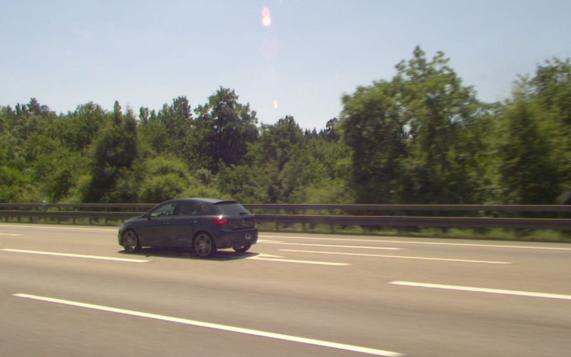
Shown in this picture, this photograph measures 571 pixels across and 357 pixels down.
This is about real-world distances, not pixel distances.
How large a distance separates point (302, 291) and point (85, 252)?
789 cm

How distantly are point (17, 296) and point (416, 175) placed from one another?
62.7 ft

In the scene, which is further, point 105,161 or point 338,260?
point 105,161

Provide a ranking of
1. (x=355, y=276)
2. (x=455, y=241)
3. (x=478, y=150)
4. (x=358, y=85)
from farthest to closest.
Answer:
(x=358, y=85) > (x=478, y=150) > (x=455, y=241) > (x=355, y=276)

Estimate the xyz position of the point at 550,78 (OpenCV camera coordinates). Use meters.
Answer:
(12.96, -4.67, 25.69)

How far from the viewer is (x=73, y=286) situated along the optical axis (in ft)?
28.5

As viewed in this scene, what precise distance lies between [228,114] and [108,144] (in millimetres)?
40306

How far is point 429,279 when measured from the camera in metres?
9.35

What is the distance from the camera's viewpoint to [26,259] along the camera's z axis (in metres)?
12.4

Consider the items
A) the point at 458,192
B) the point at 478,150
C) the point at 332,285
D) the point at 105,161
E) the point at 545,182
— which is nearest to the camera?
the point at 332,285

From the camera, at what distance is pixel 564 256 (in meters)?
12.7

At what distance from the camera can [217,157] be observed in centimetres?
7516

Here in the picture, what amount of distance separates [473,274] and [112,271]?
277 inches

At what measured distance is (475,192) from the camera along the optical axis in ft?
78.7

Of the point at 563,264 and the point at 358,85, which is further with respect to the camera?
the point at 358,85

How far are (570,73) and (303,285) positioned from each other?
2276 cm

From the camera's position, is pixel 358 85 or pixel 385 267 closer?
pixel 385 267

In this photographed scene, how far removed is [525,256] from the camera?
12728 millimetres

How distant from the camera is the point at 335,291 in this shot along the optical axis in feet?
26.8

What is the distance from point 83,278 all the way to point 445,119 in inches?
957

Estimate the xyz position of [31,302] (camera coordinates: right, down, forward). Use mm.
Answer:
(-3639, 1708, 7369)

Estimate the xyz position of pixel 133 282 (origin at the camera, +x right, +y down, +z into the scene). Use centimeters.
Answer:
(-268, 176, 907)

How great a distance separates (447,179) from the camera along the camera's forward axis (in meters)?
22.6
